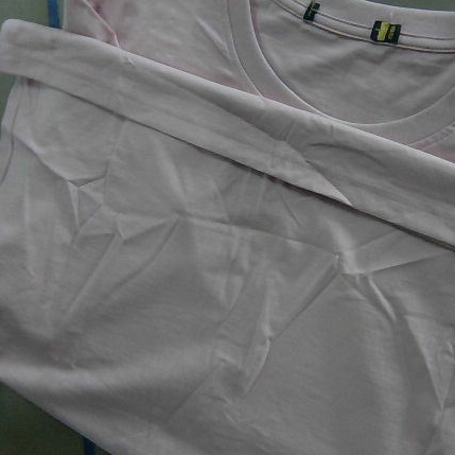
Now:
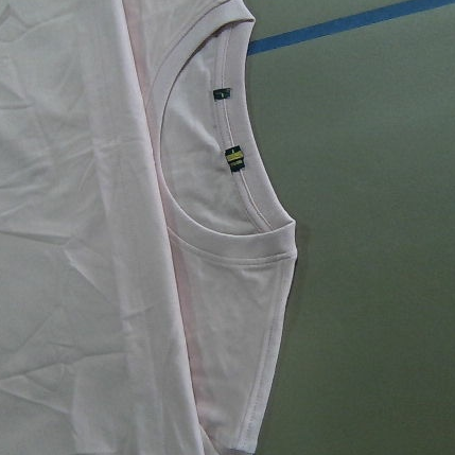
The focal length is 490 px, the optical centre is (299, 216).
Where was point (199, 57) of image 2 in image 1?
out of view
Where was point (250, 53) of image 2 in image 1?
out of view
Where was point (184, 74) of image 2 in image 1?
out of view
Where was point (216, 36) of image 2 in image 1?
out of view
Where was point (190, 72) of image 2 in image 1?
out of view
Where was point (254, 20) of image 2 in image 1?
out of view
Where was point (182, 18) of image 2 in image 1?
out of view
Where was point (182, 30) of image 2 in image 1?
out of view
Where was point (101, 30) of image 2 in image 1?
out of view
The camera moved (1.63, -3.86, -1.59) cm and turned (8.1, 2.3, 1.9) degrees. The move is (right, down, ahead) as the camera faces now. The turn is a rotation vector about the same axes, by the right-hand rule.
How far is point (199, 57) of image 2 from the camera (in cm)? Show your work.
In image 1: out of view, so can't triangulate
Depth by eye ~ 36.3 cm
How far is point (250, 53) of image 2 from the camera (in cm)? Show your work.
In image 1: out of view, so can't triangulate
Depth by eye ~ 35.9 cm
